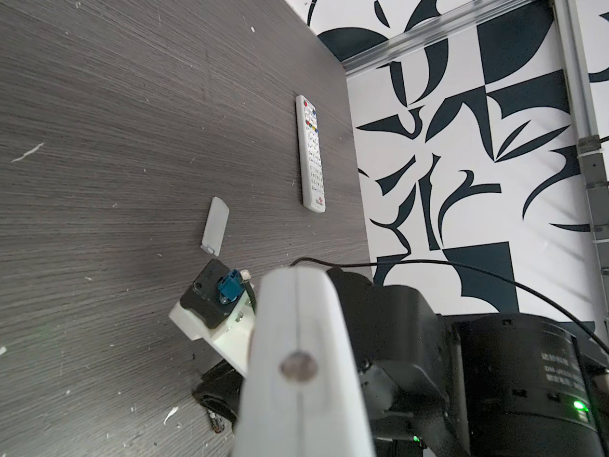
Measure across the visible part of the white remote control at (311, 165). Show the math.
Physical size ≈ 18.5 cm
Edge pixels: (306, 98), (315, 211)
Size in the image = √((315 − 306)² + (211 − 98)²) = 113 px
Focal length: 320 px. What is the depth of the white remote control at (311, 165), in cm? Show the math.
Distance from the camera = focal length × physical size / size in the image = 320 × 18.5 / 113 = 52.4 cm
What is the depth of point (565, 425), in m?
0.15
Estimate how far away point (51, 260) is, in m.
0.22
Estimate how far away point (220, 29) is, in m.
0.40
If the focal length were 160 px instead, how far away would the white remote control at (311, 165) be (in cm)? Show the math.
Distance from the camera = focal length × physical size / size in the image = 160 × 18.5 / 113 = 26.2 cm
